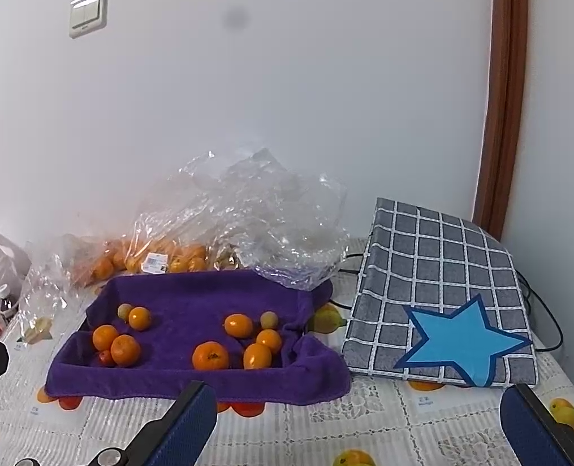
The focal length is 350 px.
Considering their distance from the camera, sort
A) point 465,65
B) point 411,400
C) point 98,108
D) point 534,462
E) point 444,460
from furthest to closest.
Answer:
point 98,108
point 465,65
point 411,400
point 444,460
point 534,462

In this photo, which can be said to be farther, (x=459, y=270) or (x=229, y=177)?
(x=229, y=177)

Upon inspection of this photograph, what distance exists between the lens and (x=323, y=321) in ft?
1.51

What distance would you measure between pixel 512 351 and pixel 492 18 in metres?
0.62

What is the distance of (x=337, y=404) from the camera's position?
33.1cm

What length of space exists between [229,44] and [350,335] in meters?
0.53

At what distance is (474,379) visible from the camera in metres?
0.31

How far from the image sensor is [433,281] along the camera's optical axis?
461 mm

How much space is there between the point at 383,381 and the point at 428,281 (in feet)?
0.58

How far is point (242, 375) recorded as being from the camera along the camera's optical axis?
34.0 cm

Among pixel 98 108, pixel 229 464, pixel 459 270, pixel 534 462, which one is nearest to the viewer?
pixel 534 462

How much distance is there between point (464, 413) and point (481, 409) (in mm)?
22

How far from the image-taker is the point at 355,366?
14.05 inches

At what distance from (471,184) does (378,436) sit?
1.864 feet

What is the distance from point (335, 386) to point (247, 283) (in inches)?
8.82

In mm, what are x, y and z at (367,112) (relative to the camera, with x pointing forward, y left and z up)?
(613, -141, 228)

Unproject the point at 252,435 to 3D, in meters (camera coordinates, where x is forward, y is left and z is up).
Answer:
(0.305, 0.043, -0.198)

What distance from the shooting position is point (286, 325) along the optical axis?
0.42m

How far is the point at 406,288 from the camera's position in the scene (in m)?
0.46

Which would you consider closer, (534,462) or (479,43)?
(534,462)

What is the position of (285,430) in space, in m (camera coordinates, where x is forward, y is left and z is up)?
(0.308, 0.008, -0.194)

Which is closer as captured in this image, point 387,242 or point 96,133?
point 387,242

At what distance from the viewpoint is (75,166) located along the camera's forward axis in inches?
25.54
